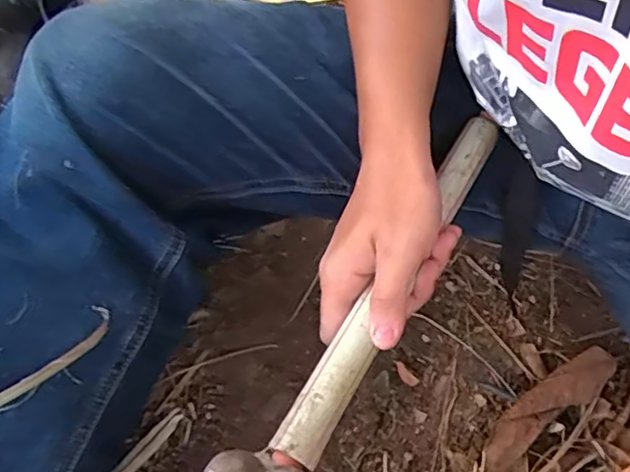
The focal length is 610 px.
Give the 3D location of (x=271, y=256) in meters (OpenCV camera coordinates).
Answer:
(-0.037, 0.020, 0.602)

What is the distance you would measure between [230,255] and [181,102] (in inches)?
9.91

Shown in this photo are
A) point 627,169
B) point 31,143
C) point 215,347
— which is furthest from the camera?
point 215,347

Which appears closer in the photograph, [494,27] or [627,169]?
[627,169]

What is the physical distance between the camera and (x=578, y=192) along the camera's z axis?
1.132 ft

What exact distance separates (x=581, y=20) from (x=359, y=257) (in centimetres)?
16.9

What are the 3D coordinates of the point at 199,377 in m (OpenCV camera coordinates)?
(-0.096, 0.123, 0.554)

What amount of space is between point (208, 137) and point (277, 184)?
0.055 m

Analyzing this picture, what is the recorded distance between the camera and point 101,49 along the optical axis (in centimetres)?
37.1

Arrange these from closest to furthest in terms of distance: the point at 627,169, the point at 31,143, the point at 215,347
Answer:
1. the point at 627,169
2. the point at 31,143
3. the point at 215,347

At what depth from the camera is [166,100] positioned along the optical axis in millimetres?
378

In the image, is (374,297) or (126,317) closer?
(374,297)

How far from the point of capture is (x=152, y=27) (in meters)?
0.381

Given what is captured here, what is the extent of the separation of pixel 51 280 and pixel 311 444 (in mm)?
177

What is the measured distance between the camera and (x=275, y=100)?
39.8cm

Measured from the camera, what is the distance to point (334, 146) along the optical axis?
41.5cm

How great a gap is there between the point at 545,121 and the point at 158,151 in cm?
22.8

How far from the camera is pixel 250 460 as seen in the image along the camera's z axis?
0.289 m

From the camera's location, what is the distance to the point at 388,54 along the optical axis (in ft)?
1.197

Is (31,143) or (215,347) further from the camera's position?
(215,347)

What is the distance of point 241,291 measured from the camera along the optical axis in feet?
1.924

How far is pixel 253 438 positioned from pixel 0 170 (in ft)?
0.877

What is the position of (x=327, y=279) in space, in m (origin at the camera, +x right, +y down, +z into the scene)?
(0.010, 0.025, 0.352)
